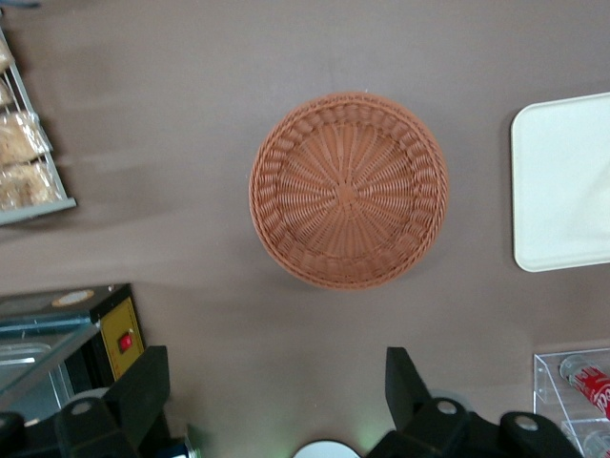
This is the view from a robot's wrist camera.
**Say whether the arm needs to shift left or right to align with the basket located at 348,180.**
Right.

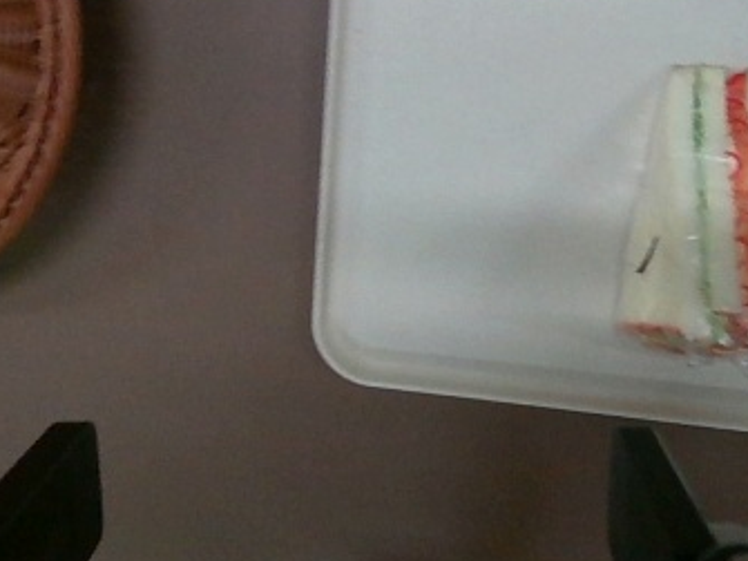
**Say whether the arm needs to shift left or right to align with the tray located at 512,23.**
Right.

